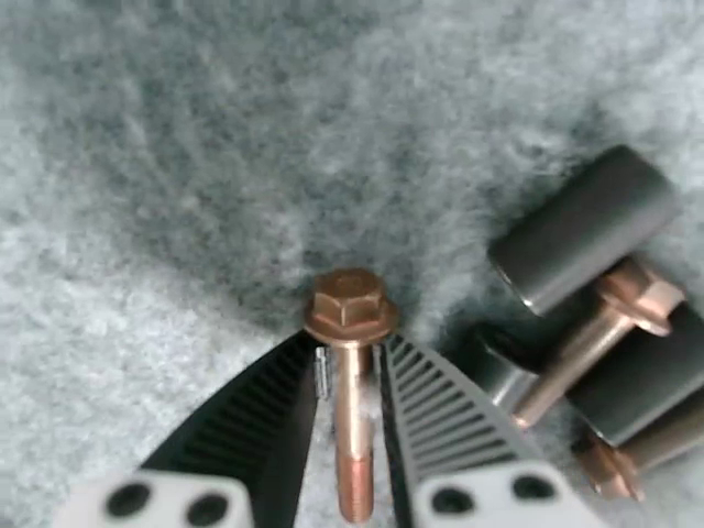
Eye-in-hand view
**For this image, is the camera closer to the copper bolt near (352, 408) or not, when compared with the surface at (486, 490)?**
No.

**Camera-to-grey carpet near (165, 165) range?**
10.0 centimeters.

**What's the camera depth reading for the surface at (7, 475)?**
13.3 centimeters.

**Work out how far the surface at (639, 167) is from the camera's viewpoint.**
8.8 centimeters.

